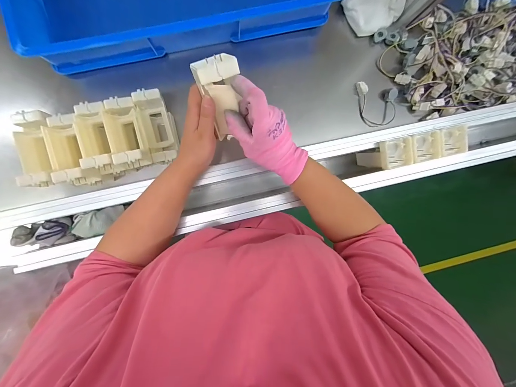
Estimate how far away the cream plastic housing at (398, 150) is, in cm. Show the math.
Edges: (380, 156), (412, 150)
True span ~ 6.0 cm
Span in pixels = sqrt((412 - 380)**2 + (156 - 150)**2) = 33 px
Focal length ~ 230 px
Distance from the camera = focal length * true span / span in pixels = 230 * 6.0 / 33 = 41.8 cm
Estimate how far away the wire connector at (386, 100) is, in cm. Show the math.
Edges: (365, 83), (365, 124)
True span ~ 9.8 cm
Span in pixels = 124 - 83 = 41 px
Distance from the camera = focal length * true span / span in pixels = 230 * 9.8 / 41 = 55.0 cm
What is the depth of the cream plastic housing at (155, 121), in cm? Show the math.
Edges: (143, 89), (168, 162)
True span ~ 15.5 cm
Span in pixels = sqrt((168 - 143)**2 + (162 - 89)**2) = 77 px
Distance from the camera = focal length * true span / span in pixels = 230 * 15.5 / 77 = 46.3 cm
